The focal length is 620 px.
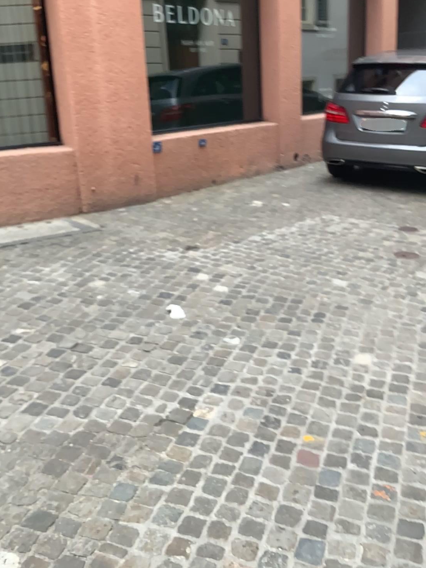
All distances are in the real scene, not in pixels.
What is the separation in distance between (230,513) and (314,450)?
0.53 m

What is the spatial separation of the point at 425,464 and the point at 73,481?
139 centimetres

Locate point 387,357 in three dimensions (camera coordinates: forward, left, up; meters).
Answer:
(3.43, -0.96, -0.40)

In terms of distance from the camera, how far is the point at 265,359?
3361 millimetres

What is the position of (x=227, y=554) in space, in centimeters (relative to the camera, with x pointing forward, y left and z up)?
(208, -5, -88)

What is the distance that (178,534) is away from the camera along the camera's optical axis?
215cm

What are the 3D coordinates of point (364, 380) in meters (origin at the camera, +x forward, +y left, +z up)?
(3.18, -0.77, -0.49)

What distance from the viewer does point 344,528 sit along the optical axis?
2.21m

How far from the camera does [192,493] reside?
2.35m

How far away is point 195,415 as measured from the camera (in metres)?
2.85

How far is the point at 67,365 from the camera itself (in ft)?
10.5

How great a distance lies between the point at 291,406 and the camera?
2.94m

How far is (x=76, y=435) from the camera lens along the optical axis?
8.71ft

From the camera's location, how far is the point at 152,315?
3.82 meters
